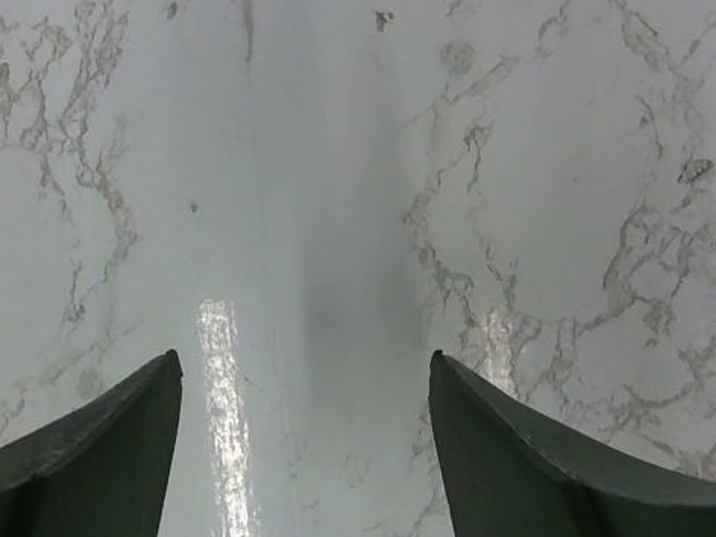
I'd like the distance from the camera to the spot at (413, 196). Answer: From the look of it, the spot at (413, 196) is 9.0 inches from the camera.
Depth of the spot at (513, 515) from the viewer? Answer: The spot at (513, 515) lies at roughly 3.6 inches from the camera.
Compute the norm of the vector from the spot at (125, 237) to the spot at (305, 316). Answer: The estimated distance from the spot at (305, 316) to the spot at (125, 237) is 3.2 inches.
What depth does the camera see the spot at (592, 158) at? Answer: Along the camera's viewing axis, the spot at (592, 158) is 8.9 inches out.
Give the depth of the spot at (88, 161) relative to the camera. Answer: The spot at (88, 161) sits 9.2 inches from the camera.
How far away does the spot at (700, 451) sit from the point where this was shot? Answer: The scene depth at the spot at (700, 451) is 8.8 inches.
How far away from the viewer does the spot at (125, 237) sit? Answer: The photo places the spot at (125, 237) at a depth of 9.2 inches.
